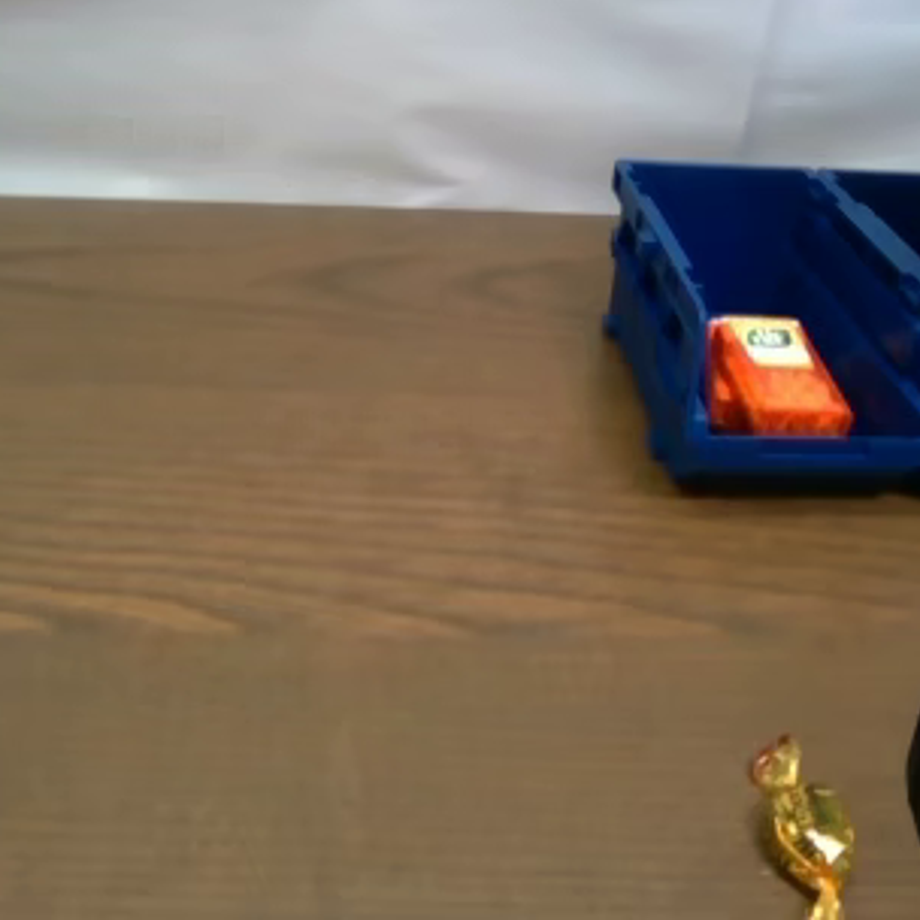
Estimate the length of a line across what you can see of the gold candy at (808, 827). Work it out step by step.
Physical size ~ 2.3 cm
Opposite edges: (770, 853), (841, 807)
Size in pixels = sqrt((841 - 770)**2 + (853 - 807)**2) = 85 px
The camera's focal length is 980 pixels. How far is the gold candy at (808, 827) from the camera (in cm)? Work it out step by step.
Distance from the camera = focal length * physical size / size in pixels = 980 * 2.3 / 85 = 26.5 cm
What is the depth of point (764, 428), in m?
0.370
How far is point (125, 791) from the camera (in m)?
0.268
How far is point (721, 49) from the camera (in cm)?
54.9
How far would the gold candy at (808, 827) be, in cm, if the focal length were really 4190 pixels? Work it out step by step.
Distance from the camera = focal length * physical size / size in pixels = 4190 * 2.3 / 85 = 113.4 cm
